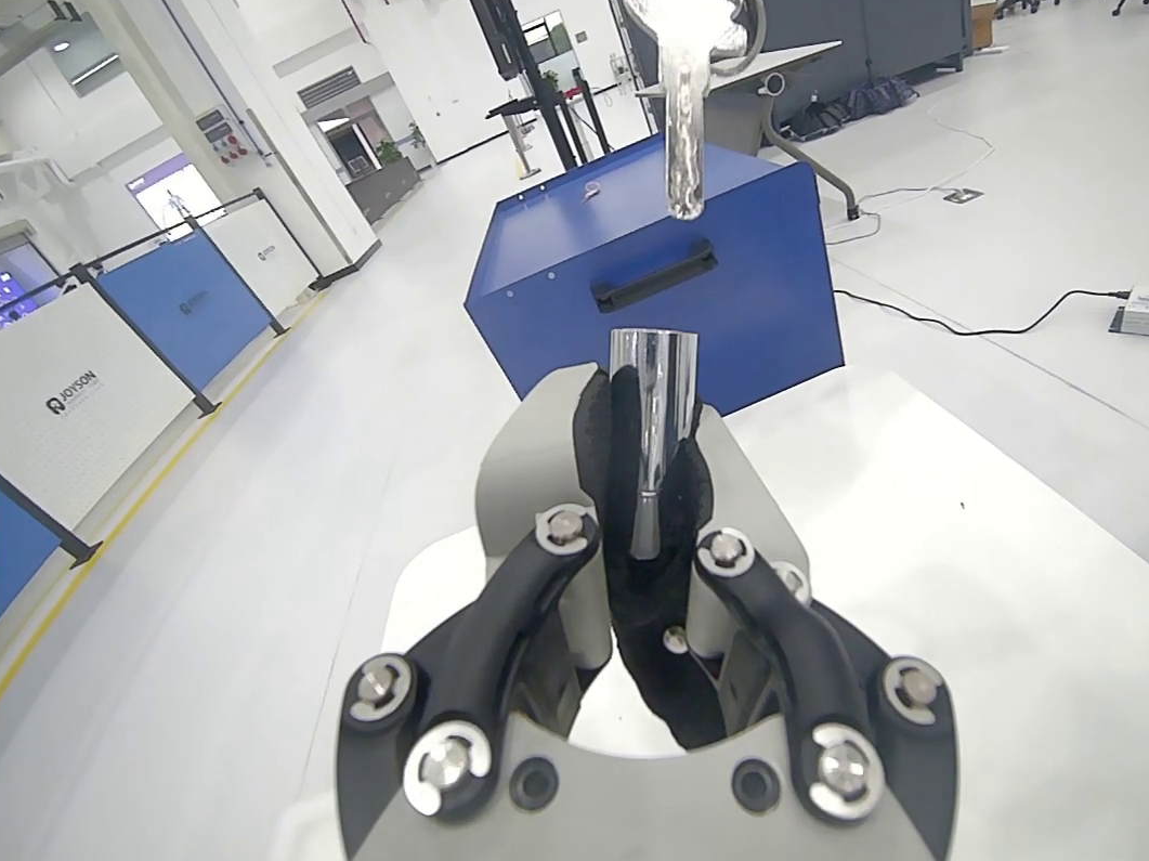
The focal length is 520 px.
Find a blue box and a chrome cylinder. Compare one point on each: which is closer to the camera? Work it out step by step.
Blue box: pixel (588, 253), depth ≈ 55.9 cm
Chrome cylinder: pixel (661, 361), depth ≈ 11.0 cm
Comparison: 11.0 < 55.9
Answer: chrome cylinder
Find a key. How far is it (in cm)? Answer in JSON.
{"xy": [689, 11], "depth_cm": 10.6}
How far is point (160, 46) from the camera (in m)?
4.029
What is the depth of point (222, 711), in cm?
132.9
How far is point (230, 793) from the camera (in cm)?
111.5
